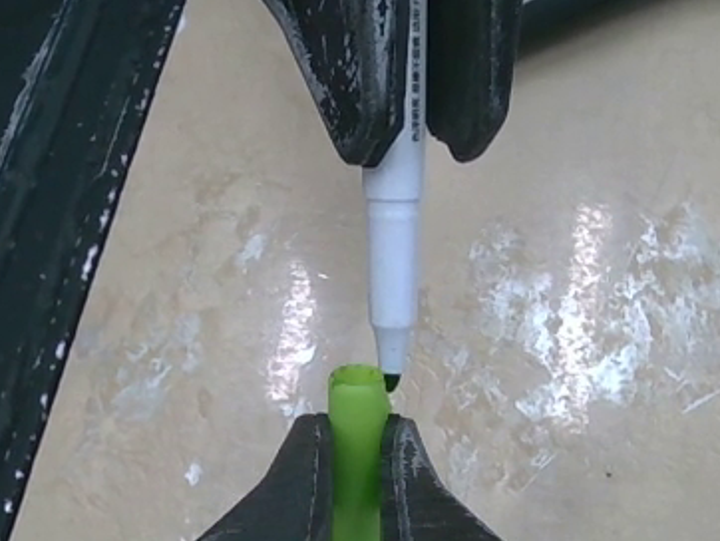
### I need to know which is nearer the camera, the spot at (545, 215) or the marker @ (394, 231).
the marker @ (394, 231)

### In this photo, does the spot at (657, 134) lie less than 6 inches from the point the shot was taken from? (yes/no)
no

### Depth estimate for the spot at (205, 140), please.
about 15.7 inches

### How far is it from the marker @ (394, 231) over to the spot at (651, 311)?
about 9.9 inches

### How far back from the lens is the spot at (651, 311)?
about 13.4 inches

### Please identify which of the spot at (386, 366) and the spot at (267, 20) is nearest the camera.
the spot at (386, 366)

